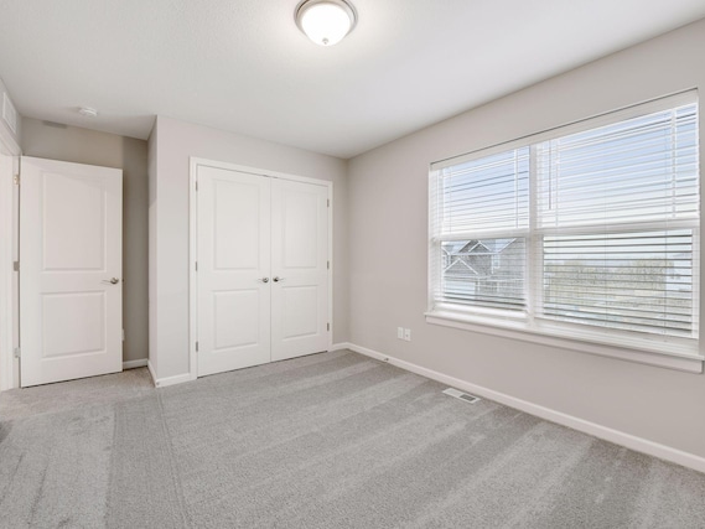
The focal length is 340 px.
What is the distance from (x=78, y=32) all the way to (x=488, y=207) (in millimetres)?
3140

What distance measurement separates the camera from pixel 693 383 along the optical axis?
2018mm

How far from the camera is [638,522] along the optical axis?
63.3 inches

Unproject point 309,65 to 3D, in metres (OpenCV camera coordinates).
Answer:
(-0.30, -1.36, 2.31)

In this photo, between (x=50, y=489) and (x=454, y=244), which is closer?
(x=50, y=489)

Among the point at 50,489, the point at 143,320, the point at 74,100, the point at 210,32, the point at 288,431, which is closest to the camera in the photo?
the point at 50,489

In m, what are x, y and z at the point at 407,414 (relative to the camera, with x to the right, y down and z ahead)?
(0.41, 1.14, 2.61)

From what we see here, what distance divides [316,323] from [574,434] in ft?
8.91

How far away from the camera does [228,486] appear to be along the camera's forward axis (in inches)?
68.3

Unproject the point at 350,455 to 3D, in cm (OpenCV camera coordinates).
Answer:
(-2, 115, 205)

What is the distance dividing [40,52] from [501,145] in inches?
132

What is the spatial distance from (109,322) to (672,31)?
4925 mm

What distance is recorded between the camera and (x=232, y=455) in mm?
2012

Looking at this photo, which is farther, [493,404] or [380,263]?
[380,263]

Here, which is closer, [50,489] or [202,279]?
[50,489]

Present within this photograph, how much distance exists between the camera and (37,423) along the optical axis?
90.4 inches

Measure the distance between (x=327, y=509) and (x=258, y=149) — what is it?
3.33m

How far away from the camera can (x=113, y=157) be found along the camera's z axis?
3486 millimetres

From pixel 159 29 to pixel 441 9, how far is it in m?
1.60

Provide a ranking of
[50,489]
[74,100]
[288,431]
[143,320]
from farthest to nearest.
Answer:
[143,320], [74,100], [288,431], [50,489]

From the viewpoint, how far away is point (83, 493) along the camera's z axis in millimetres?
1628

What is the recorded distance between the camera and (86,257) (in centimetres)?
323

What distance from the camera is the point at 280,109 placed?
2.99m
